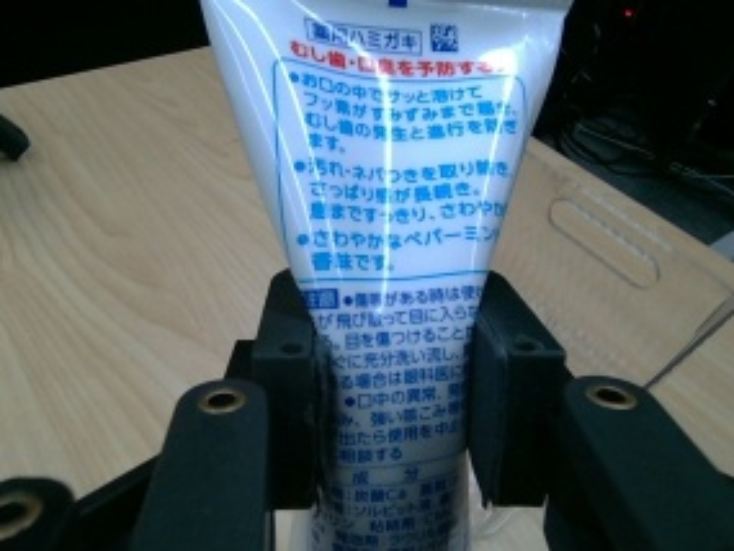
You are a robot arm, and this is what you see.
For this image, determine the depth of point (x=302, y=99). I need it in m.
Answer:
0.079 m.
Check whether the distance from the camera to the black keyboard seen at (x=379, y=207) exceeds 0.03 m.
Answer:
No black keyboard in view, so I can't say.
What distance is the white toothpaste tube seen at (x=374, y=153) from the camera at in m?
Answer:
0.080 m.
